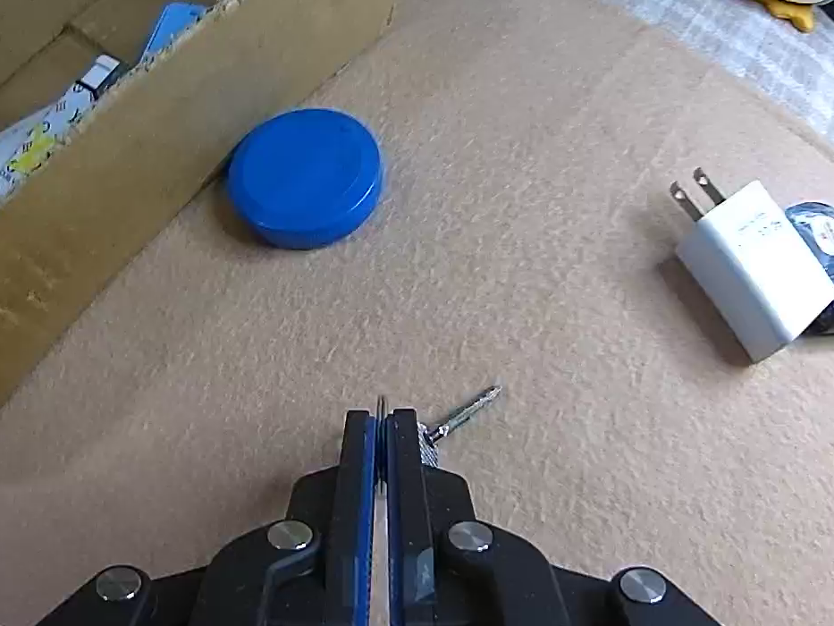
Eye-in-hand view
Width-wise, the blue round lid @ (305, 176) comes in at 0.049 m.
Given the white plug adapter @ (742, 249) and the blue round lid @ (305, 176), the farther one from the lens is the blue round lid.
